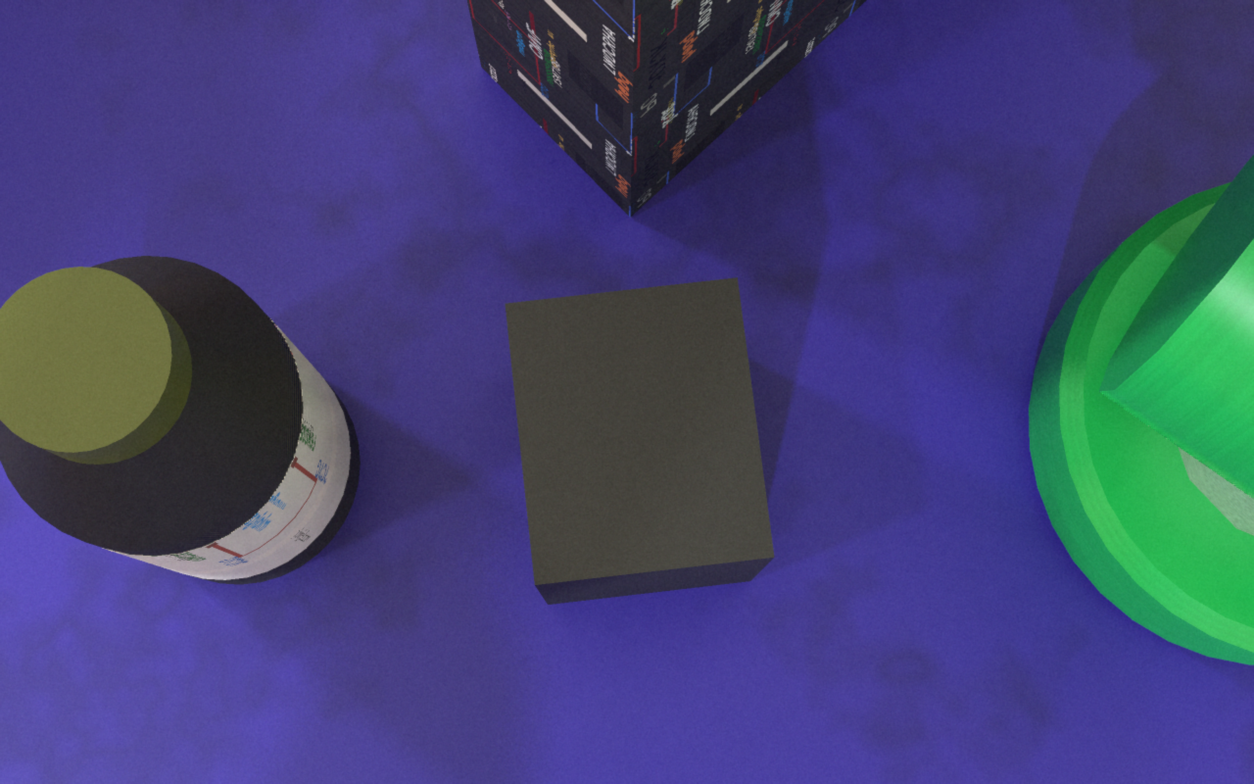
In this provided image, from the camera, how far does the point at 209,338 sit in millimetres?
288

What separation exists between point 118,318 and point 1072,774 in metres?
0.228

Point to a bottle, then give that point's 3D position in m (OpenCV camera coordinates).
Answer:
[171,421], at (-0.074, 0.005, 0.276)

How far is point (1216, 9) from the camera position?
0.405m

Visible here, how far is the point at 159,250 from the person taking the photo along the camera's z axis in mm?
393

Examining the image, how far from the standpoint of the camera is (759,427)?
0.386m

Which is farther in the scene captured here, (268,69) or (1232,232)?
(268,69)

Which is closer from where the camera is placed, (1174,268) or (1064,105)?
(1174,268)

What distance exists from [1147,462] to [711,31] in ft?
0.416

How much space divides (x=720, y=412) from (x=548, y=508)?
3.8 centimetres

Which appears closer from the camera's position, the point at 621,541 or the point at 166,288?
the point at 166,288

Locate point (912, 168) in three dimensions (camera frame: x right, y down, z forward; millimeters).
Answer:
(67, -53, 397)

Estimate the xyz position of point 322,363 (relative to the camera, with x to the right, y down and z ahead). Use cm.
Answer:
(-7.0, -0.7, 38.8)

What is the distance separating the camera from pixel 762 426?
15.18 inches

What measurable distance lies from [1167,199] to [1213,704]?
11.7 cm

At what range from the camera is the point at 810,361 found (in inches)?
15.30

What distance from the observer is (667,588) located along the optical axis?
1.216 ft

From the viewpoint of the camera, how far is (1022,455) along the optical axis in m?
0.385
